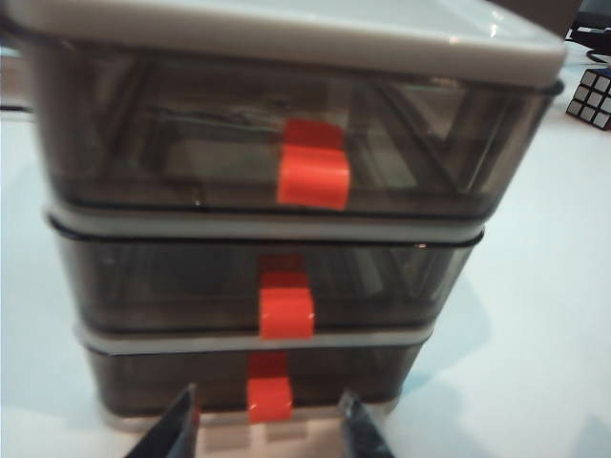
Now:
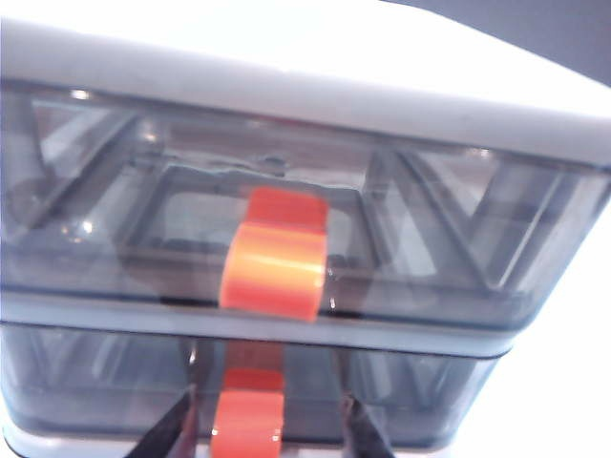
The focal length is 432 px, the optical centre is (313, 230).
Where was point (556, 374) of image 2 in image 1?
[517, 273]
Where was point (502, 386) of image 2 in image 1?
[472, 284]
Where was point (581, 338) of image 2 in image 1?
[540, 245]
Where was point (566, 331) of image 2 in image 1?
[527, 241]
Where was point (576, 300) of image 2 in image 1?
[536, 216]
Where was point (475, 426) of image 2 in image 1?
[450, 312]
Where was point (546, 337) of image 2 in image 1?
[510, 246]
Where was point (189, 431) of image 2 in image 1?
on the gripper
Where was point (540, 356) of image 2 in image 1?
[504, 260]
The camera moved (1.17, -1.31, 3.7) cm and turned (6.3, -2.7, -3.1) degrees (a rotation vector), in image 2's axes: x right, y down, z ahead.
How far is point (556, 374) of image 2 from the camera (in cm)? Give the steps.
Same point in image 1: (517, 273)
Lens distortion: small
With the camera's turn undone = (517, 273) rotated by (-6.3, 2.7, 3.1) degrees = (543, 335)
Disparity in y = 335 - 374 = -39 px
Pixels from centre = 335 - 230 = 105 px
Depth = (focal length × move down - pixels from centre × move ahead) / disparity = (432 × (-1.31) - 105 × 3.7) / (-39) = (-565.92 - 388.5) / (-39) = -954.42 / (-39) = 24.5 cm
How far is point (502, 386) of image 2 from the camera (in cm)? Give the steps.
Same point in image 1: (472, 284)
Lens distortion: small
With the camera's turn undone = (472, 284) rotated by (-6.3, 2.7, 3.1) degrees = (495, 344)
Disparity in y = 344 - 386 = -42 px
Pixels from centre = 344 - 230 = 114 px
Depth = (focal length × move down - pixels from centre × move ahead) / disparity = (432 × (-1.31) - 114 × 3.7) / (-42) = (-565.92 - 421.8) / (-42) = -987.72 / (-42) = 23.5 cm
